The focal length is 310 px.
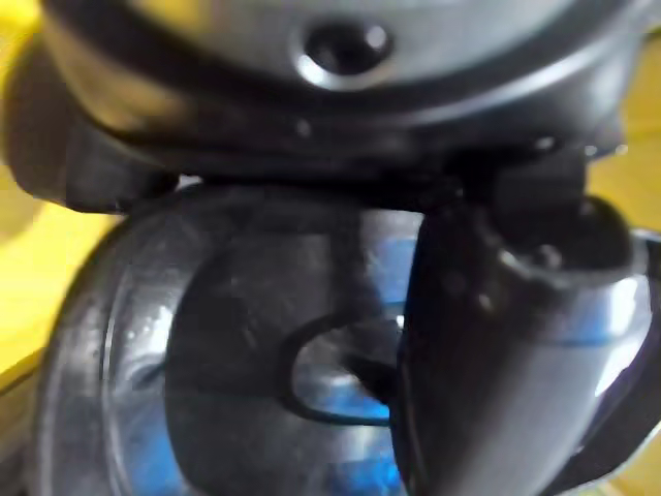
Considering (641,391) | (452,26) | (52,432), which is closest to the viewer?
(452,26)

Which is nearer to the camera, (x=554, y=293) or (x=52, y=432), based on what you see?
(x=554, y=293)

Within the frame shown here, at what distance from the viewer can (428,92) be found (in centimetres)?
4.5

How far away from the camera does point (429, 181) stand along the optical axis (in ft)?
0.202

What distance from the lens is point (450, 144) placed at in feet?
0.170

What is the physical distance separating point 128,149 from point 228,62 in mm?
31

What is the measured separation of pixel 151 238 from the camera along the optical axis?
0.068m

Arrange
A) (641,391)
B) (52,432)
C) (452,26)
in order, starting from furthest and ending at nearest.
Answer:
(641,391) > (52,432) > (452,26)

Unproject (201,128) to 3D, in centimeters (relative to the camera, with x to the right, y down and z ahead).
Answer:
(-2.4, -2.3, 5.2)

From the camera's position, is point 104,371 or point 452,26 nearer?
point 452,26

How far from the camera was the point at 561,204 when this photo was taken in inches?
1.94

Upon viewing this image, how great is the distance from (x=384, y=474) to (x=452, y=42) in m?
0.120

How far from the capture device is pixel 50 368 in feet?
0.207

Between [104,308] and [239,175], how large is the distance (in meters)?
0.041

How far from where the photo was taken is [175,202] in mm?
67

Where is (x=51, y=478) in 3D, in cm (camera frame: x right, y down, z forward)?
(-6.0, 4.4, 6.2)

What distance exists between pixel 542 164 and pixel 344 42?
0.037 meters

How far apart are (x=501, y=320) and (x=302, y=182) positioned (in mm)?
46

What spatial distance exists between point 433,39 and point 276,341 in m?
0.076

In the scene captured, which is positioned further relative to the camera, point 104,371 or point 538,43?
point 104,371

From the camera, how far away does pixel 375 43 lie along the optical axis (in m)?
0.041

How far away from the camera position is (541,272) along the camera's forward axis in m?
0.042

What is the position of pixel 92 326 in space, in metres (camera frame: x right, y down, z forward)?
(-0.054, 0.013, 0.066)
